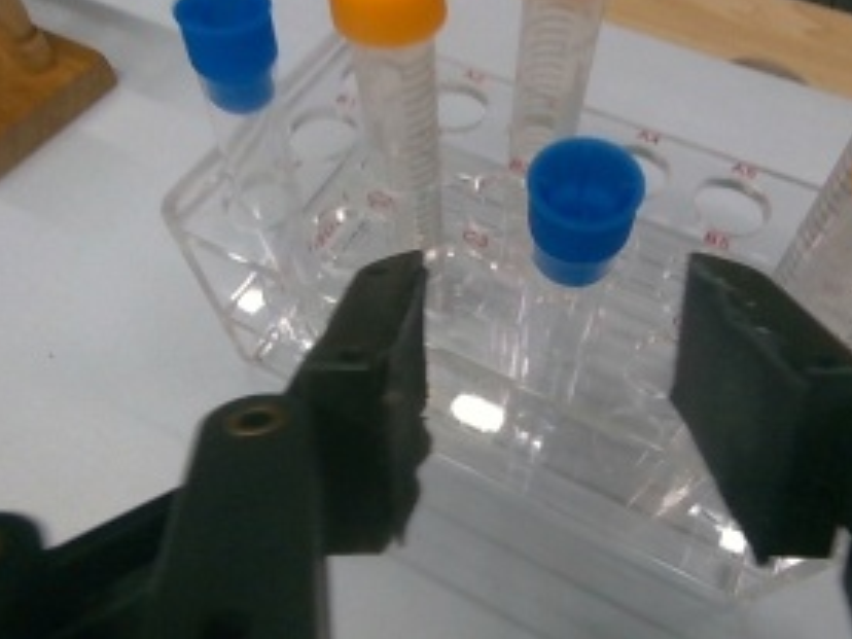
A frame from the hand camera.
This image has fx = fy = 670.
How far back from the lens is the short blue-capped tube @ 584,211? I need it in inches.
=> 3.7 in
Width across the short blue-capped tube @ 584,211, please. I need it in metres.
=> 0.015 m
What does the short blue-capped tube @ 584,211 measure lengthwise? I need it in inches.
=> 0.9 in
